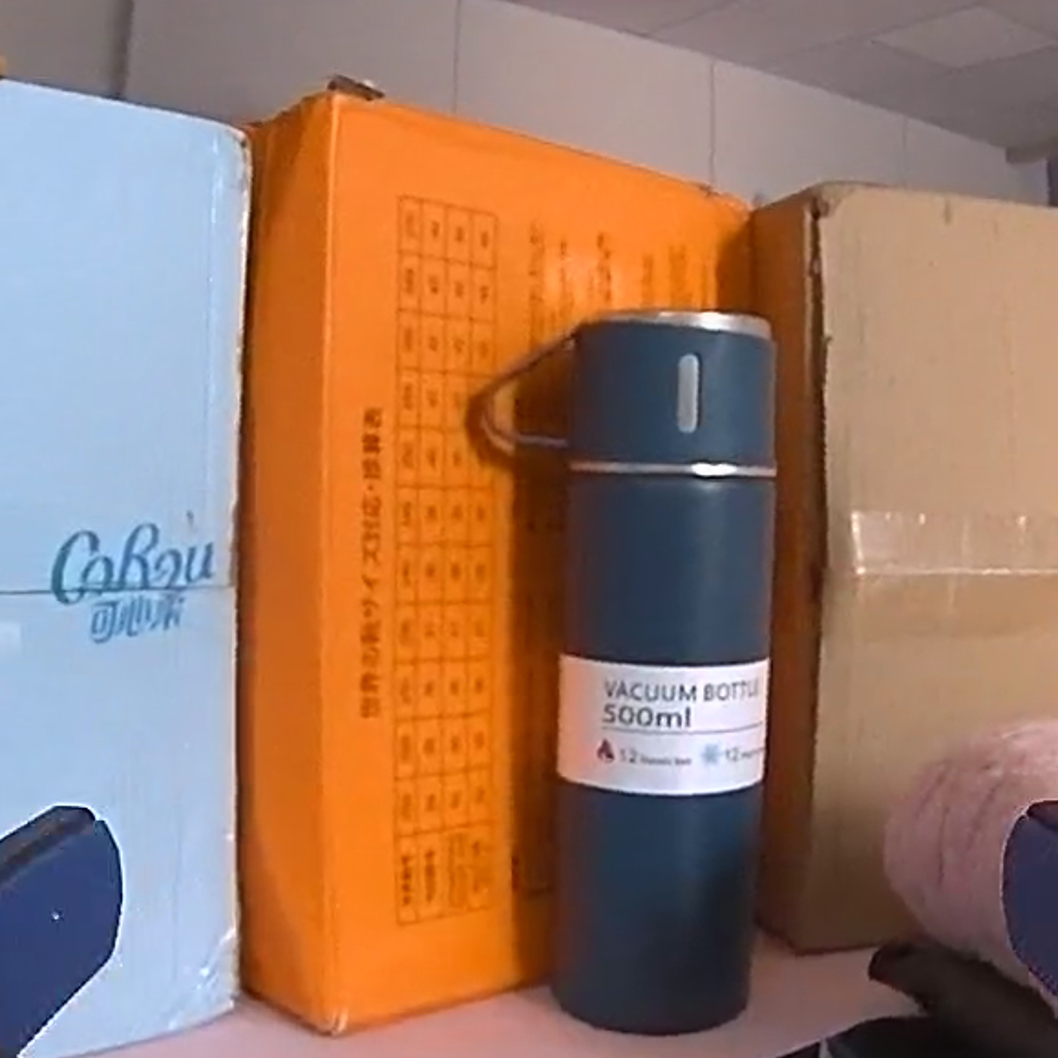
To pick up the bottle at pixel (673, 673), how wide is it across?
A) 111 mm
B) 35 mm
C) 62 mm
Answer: C) 62 mm
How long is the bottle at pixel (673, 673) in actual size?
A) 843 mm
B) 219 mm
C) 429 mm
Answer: B) 219 mm
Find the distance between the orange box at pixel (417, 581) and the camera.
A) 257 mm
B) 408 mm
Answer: B) 408 mm
